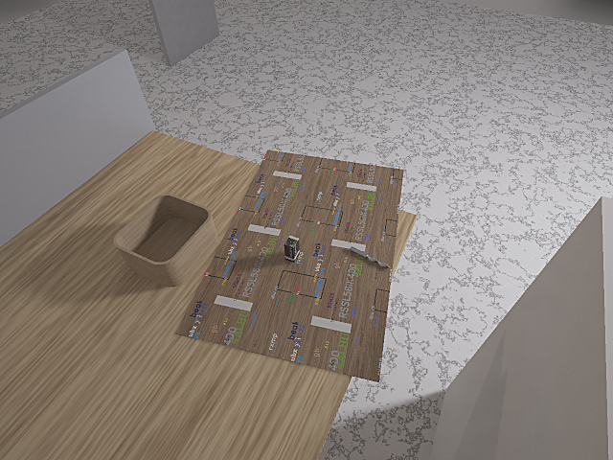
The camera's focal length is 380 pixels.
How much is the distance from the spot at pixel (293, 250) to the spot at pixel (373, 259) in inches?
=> ~6.8 inches
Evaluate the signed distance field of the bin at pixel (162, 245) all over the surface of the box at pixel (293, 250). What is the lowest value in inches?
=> ~6.5 inches
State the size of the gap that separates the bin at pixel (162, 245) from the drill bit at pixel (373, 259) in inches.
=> ~11.7 inches
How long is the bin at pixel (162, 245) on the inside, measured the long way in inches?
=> ~6.2 inches
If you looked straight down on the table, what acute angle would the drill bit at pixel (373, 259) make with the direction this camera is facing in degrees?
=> ~55°
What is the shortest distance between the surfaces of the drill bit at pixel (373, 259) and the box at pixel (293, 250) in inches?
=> ~4.3 inches
